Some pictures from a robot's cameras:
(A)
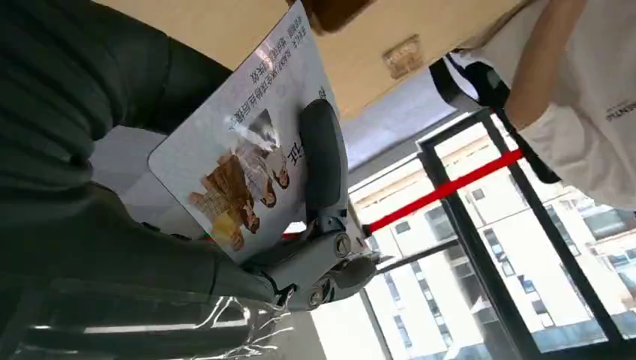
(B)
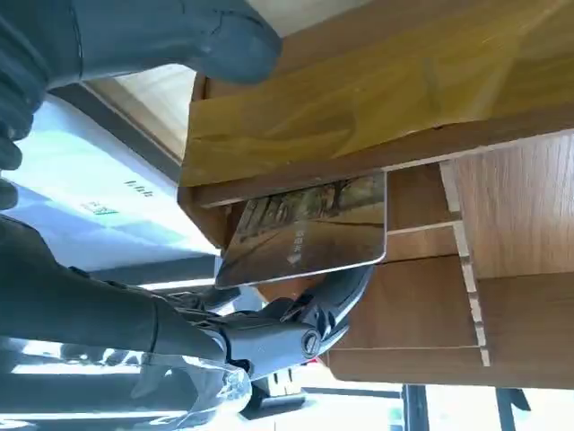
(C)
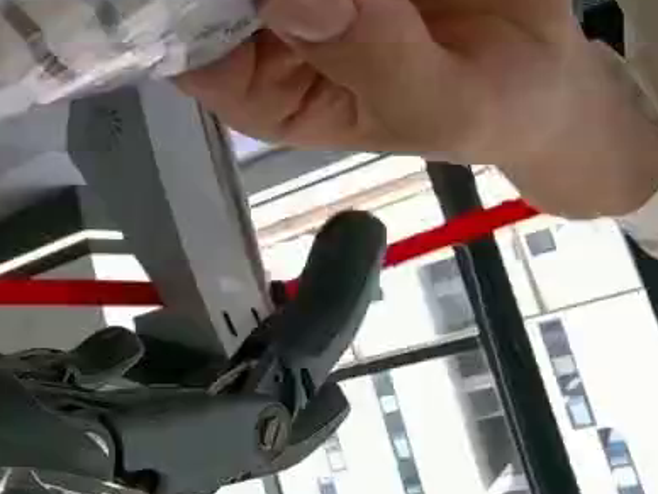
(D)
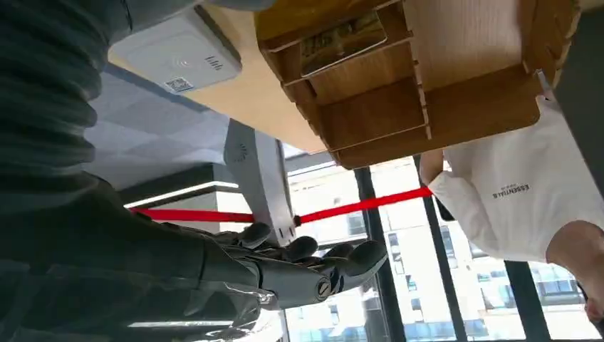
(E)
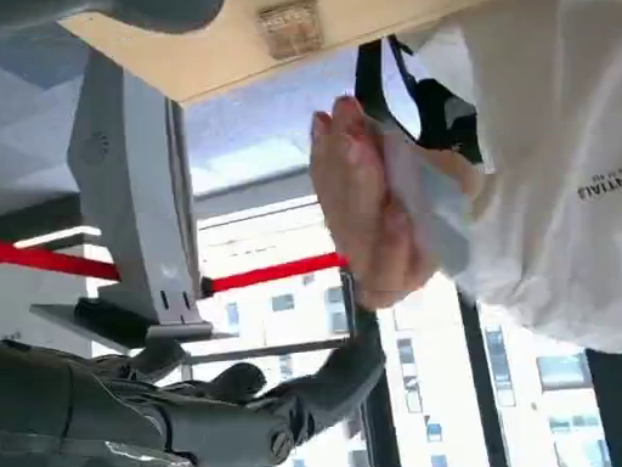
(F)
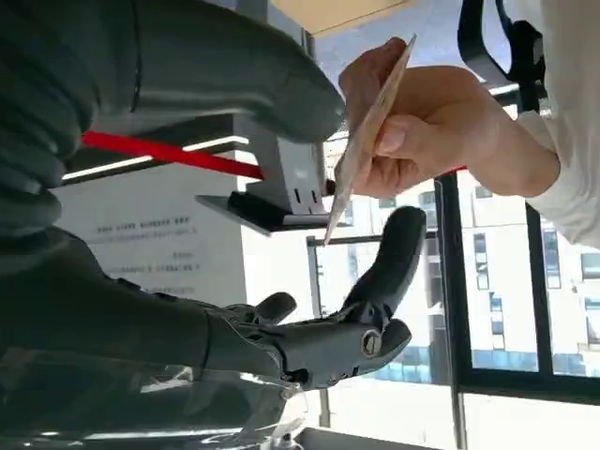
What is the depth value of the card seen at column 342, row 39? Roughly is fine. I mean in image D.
20 centimeters.
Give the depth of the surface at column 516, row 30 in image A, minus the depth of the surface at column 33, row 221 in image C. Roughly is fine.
-262 centimeters.
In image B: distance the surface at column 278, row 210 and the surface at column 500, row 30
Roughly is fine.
9 centimeters.
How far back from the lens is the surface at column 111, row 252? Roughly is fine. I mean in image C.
313 centimeters.
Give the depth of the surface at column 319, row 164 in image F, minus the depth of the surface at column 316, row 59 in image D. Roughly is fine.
130 centimeters.
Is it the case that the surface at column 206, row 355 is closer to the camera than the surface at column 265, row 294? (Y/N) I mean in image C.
Y.
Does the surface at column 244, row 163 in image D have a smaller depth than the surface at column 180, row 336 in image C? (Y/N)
N.
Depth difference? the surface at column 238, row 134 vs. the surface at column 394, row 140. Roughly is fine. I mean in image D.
120 centimeters.
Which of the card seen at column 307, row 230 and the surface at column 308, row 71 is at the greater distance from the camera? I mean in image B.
The surface at column 308, row 71.
